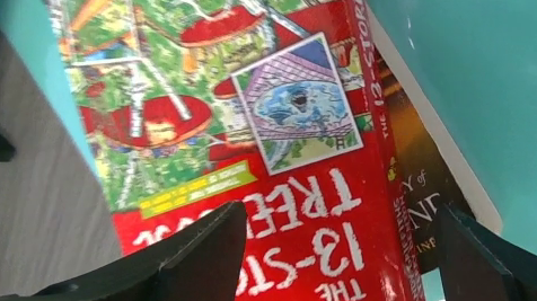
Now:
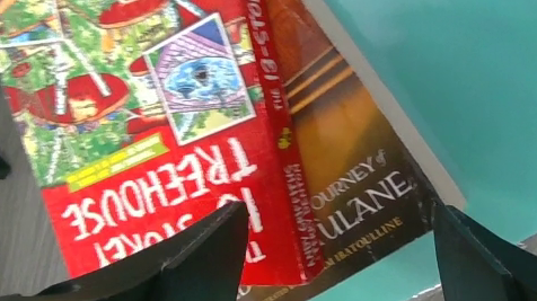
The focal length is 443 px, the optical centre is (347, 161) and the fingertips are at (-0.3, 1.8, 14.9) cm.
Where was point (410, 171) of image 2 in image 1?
[451, 194]
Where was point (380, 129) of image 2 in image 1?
[424, 148]
